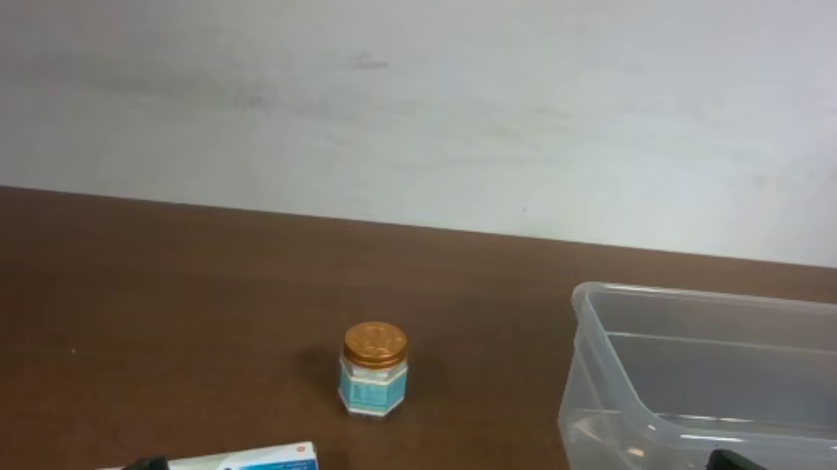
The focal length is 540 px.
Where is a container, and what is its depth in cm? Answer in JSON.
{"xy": [792, 382], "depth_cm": 36.9}
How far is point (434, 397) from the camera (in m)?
0.380
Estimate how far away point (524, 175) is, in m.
0.615
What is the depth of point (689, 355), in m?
0.356
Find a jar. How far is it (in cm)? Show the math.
Pixel: (377, 342)
Endpoints: (371, 413), (375, 322)
Size in the image = √((375 − 371)² + (413 − 322)²) = 91 px
Physical size ≈ 5.9 cm
Depth = focal length × physical size ÷ size in the image = 540 × 5.9 ÷ 91 = 35.0 cm
